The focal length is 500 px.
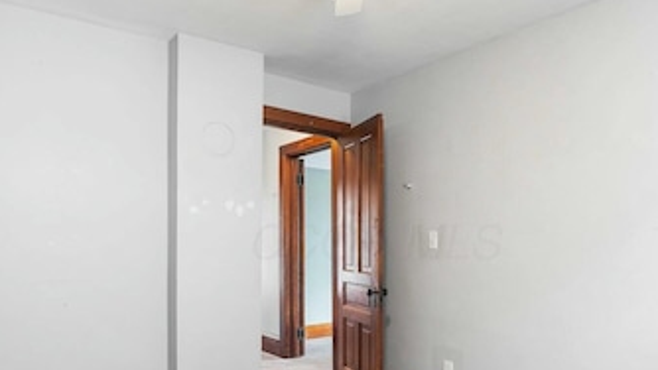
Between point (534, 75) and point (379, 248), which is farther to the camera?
point (379, 248)

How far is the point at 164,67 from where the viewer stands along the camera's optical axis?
3525 millimetres

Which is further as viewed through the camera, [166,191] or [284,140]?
[284,140]

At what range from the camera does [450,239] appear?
3.45 metres

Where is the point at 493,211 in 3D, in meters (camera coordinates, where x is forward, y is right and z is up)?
(3.16, 1.07, -0.18)

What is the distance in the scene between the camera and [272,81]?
13.6ft

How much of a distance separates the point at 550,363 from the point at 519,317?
323 millimetres

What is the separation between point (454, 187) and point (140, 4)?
2.19 metres

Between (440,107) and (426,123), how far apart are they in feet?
0.54

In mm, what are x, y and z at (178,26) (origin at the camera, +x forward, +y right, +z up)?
(3309, -897, 945)

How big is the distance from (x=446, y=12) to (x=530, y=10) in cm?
47

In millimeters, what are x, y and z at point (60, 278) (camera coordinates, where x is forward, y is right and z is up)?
(3049, -1545, -562)

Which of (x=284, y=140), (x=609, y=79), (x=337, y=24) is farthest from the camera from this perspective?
(x=284, y=140)

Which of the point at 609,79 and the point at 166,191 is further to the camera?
the point at 166,191

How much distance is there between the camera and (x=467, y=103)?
3.41 m

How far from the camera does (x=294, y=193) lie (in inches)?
212

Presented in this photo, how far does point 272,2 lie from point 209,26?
56cm

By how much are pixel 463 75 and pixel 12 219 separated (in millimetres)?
2866

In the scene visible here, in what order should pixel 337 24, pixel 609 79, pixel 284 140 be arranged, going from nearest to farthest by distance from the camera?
pixel 609 79, pixel 337 24, pixel 284 140

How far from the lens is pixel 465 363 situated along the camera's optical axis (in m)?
3.21

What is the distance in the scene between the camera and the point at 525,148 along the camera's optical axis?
9.84 feet

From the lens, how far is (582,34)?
275cm

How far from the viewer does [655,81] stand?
2.40 m
